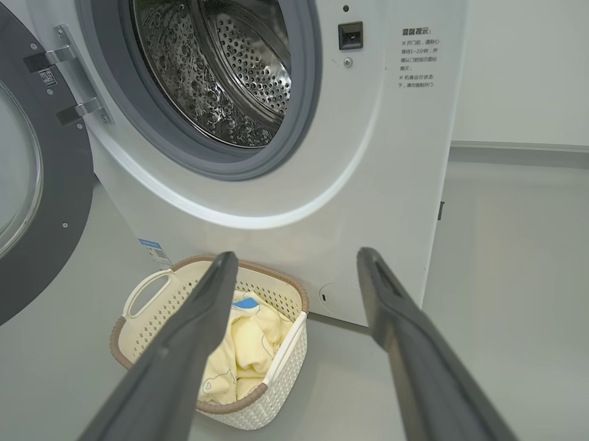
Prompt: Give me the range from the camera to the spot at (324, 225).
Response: 42.8 cm.

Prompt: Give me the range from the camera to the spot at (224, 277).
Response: 9.2 cm.

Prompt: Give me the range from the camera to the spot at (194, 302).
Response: 8.4 cm.

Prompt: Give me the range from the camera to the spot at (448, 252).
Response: 69.9 cm.

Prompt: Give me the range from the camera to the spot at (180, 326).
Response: 7.5 cm.

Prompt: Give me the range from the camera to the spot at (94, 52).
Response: 43.6 cm.

